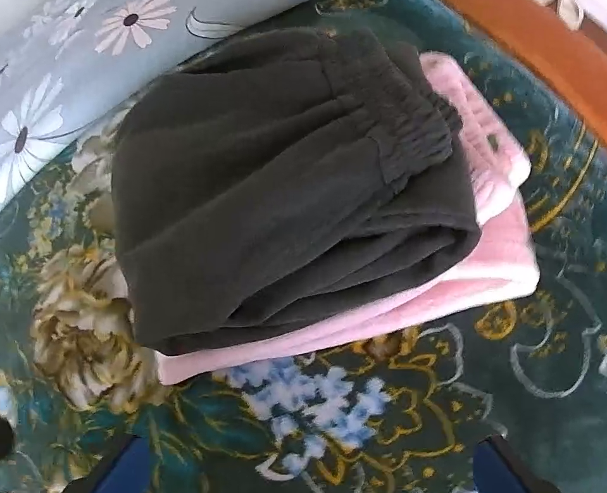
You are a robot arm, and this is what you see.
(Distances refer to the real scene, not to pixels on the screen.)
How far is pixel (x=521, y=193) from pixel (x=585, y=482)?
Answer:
About 242mm apart.
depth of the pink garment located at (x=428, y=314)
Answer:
260mm or so.
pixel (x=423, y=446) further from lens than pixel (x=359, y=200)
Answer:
Yep
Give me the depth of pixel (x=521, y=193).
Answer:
About 299mm.
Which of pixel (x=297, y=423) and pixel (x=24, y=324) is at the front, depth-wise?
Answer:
That would be pixel (x=297, y=423).
